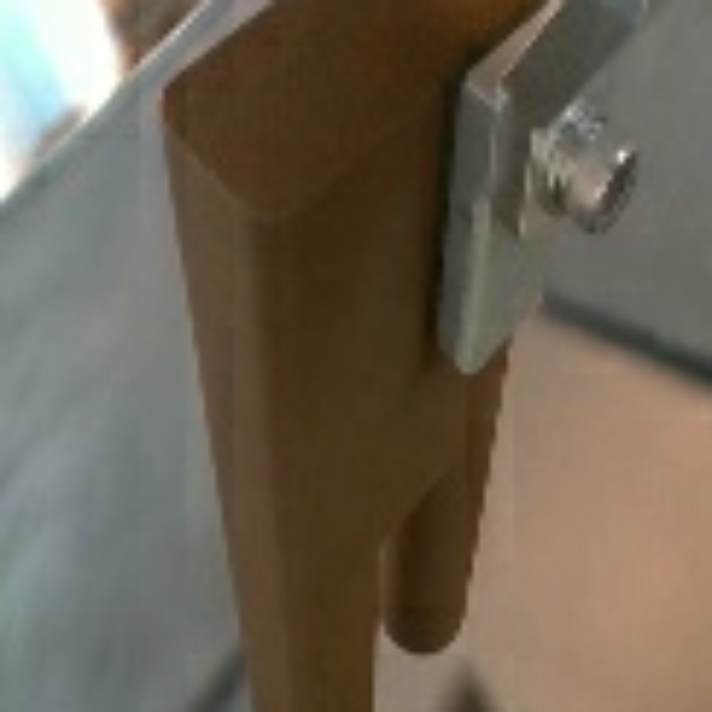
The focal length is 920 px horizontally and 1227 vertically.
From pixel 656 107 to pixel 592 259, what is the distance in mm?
65

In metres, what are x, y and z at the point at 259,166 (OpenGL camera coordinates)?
(-0.012, 0.018, -0.115)

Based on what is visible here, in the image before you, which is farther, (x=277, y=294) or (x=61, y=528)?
(x=61, y=528)

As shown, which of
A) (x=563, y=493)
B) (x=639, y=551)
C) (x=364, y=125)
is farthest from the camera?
(x=563, y=493)

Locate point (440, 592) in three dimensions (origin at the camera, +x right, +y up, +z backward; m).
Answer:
(0.021, -0.044, -0.224)

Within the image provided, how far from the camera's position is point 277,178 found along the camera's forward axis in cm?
11.4

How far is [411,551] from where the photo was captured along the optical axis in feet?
0.695

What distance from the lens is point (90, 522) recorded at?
436 millimetres

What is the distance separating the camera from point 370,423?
0.490ft

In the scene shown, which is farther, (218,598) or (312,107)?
(218,598)

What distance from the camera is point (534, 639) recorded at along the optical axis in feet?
1.284

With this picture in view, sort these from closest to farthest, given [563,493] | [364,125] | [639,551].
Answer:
[364,125]
[639,551]
[563,493]

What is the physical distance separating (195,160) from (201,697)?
346 millimetres

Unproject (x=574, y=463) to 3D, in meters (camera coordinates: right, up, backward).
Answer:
(0.105, -0.039, -0.438)

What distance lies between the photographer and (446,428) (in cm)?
17.0

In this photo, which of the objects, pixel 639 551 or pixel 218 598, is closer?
pixel 639 551

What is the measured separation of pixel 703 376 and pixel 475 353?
33.2cm

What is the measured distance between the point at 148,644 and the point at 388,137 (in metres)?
0.350

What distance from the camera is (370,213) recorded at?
12.2 centimetres

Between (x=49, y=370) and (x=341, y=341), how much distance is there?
35.2 centimetres

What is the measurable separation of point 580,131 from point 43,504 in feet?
1.208

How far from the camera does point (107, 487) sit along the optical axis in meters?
0.442

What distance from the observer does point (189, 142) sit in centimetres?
11.6
